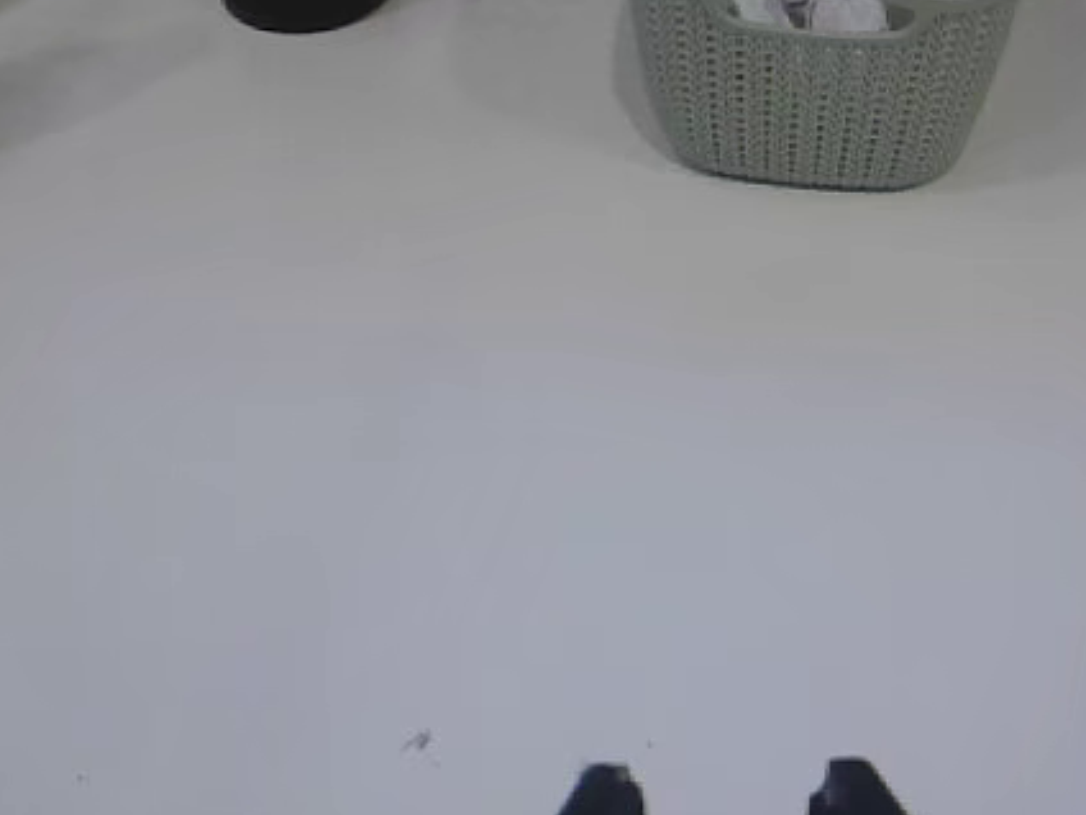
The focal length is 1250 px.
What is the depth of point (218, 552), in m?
0.400
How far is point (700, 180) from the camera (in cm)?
51.6
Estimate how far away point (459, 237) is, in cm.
49.3
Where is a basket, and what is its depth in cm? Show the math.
Position in the image: (831, 101)
Opposite edges: (644, 80), (992, 80)
Size in the image = 992 − 644 = 348 px
Physical size ≈ 13.3 cm
Distance from the camera = focal length × physical size / size in the image = 1250 × 13.3 / 348 = 47.8 cm
